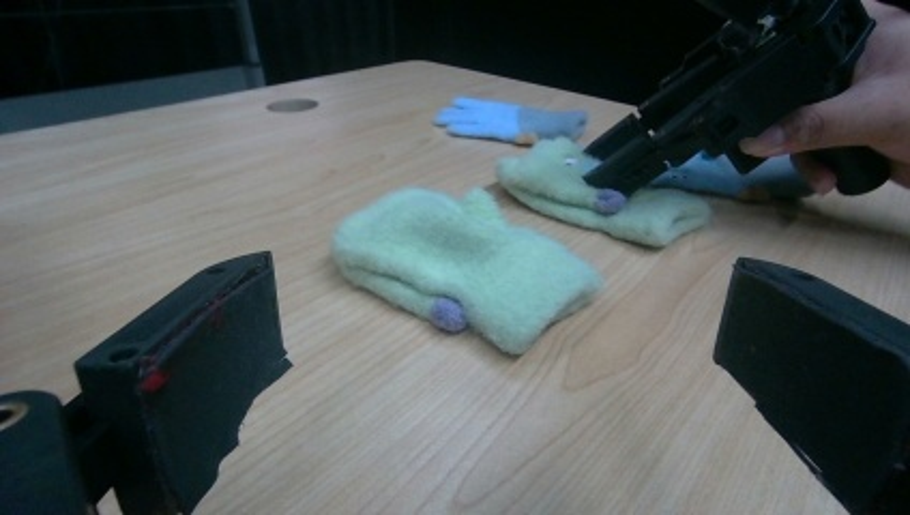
So how long's the fuzzy pale green glove near (x=479, y=273)?
[A] 107mm
[B] 50mm
A
